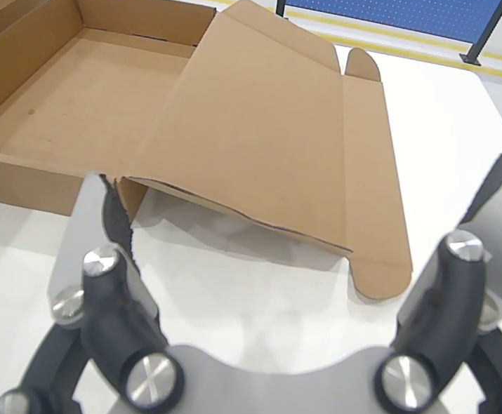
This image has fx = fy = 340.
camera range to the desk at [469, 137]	43.1 centimetres.
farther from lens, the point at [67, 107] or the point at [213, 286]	The point at [67, 107].
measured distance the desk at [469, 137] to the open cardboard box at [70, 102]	52.3 centimetres.
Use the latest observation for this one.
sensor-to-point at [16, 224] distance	31.2 centimetres.
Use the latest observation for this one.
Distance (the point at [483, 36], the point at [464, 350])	289.0 centimetres.
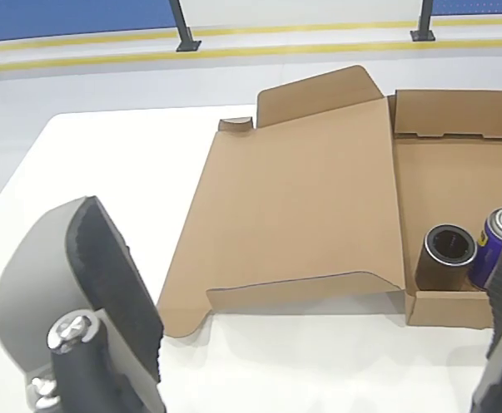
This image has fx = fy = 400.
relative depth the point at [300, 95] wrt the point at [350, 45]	-173.7 centimetres.
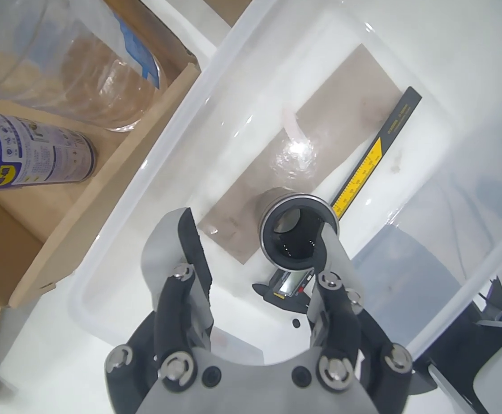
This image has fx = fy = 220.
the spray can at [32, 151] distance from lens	12.6 centimetres.
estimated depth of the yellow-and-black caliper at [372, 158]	18.9 centimetres.
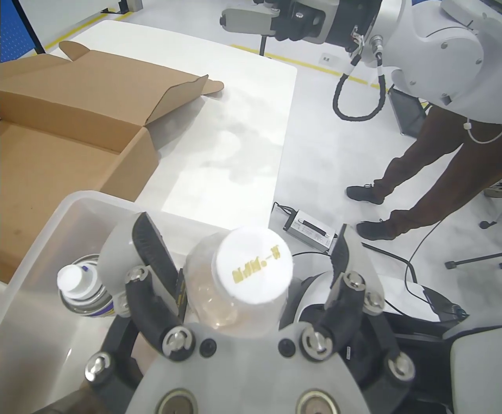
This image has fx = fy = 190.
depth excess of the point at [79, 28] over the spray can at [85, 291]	178.2 centimetres.
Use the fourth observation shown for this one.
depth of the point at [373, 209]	123.7 centimetres.
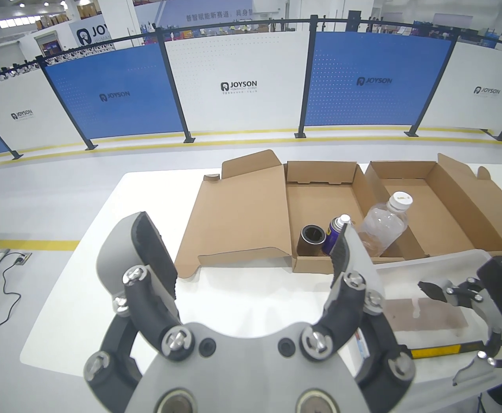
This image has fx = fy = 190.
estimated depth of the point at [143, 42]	185.9 centimetres.
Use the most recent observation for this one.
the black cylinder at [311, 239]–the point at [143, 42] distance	258.9 centimetres.
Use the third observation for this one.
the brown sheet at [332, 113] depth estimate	19.1 centimetres.
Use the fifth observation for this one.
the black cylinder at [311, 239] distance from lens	41.2 centimetres.
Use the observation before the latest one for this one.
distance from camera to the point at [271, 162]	33.9 centimetres.
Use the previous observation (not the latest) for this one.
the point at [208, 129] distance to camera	35.0 centimetres.
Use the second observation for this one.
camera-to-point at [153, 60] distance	253.9 centimetres.
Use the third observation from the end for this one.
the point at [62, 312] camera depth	20.8 centimetres.
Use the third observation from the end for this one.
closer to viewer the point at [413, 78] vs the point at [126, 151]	The point at [126, 151].
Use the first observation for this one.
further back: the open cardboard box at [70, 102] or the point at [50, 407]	The open cardboard box at [70, 102].
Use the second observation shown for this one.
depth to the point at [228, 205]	52.8 centimetres.
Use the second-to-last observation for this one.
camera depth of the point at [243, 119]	37.8 centimetres.
